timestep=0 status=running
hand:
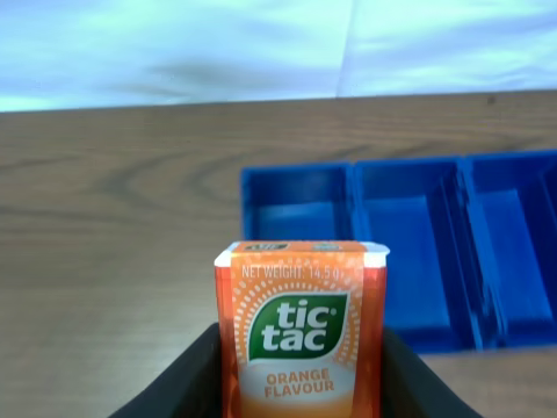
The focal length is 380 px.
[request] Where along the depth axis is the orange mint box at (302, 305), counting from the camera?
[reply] 7.0 cm
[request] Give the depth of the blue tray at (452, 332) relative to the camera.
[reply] 34.4 cm
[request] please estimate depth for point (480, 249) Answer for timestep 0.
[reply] 29.8 cm
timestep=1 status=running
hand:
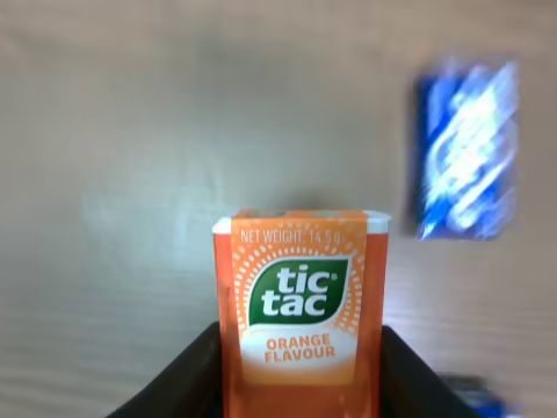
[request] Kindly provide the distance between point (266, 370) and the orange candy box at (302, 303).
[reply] 1.7 cm
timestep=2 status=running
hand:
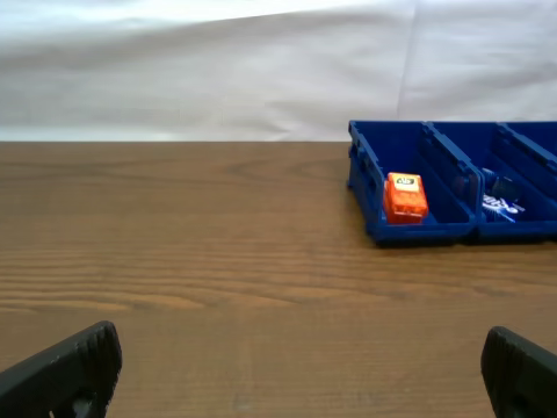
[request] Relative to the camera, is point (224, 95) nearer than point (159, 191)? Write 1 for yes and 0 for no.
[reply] 0
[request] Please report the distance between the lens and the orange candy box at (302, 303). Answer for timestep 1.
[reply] 7.5 cm
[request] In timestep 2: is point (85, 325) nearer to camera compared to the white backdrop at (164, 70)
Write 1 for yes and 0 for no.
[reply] 1
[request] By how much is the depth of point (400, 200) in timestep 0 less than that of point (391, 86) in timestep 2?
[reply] 16.2 cm
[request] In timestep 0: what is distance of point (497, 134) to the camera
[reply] 42.7 cm
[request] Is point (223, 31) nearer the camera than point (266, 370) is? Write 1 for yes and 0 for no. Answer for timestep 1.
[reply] 0
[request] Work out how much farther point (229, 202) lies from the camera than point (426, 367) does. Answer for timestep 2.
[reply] 18.6 cm
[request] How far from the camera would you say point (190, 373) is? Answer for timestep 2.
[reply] 26.7 cm
